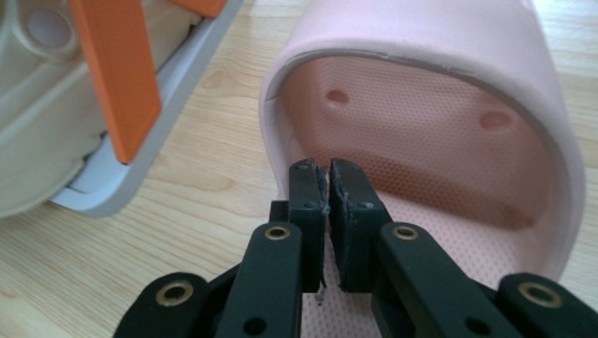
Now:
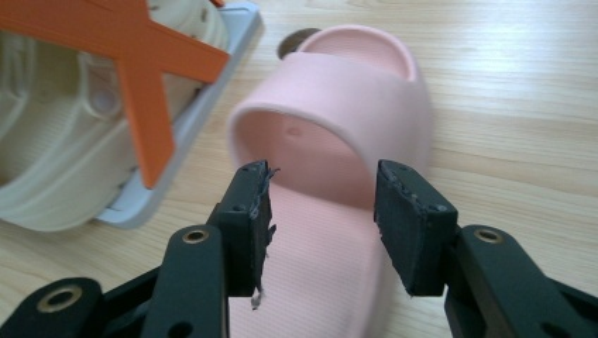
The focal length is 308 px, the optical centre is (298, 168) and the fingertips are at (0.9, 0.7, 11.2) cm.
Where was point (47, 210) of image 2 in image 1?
out of view
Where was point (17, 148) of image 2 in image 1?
out of view
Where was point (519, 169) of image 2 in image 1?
out of view
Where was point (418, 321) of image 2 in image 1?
out of view
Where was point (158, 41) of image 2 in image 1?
out of view
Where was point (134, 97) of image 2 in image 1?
[96, 28]
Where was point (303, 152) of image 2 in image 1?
[348, 124]
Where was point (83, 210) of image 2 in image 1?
[33, 190]
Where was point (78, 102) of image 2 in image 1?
[5, 28]
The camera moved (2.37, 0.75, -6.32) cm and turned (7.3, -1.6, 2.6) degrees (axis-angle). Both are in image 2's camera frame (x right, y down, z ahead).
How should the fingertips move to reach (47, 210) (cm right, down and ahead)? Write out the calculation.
In image 1: out of view, so can't triangulate
Estimated depth ~ 20.3 cm
Right of the camera ~ -16.8 cm
Down from the camera ~ 2.8 cm
From the fingertips = (right, down, depth) - fingertips = (-16.8, 2.8, 20.3) - (0.9, 0.7, 11.2) = (-17.7, 2.1, 9.1) cm
Would the fingertips close on that exact spot? no
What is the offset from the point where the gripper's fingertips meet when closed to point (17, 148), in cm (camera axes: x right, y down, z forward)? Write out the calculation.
In image 1: out of view, so can't triangulate
Estimated depth ~ 22.8 cm
Right of the camera ~ -21.0 cm
Down from the camera ~ -1.5 cm
From the fingertips = (right, down, depth) - fingertips = (-21.0, -1.5, 22.8) - (0.9, 0.7, 11.2) = (-21.9, -2.2, 11.6) cm
Would the fingertips close on that exact spot? no
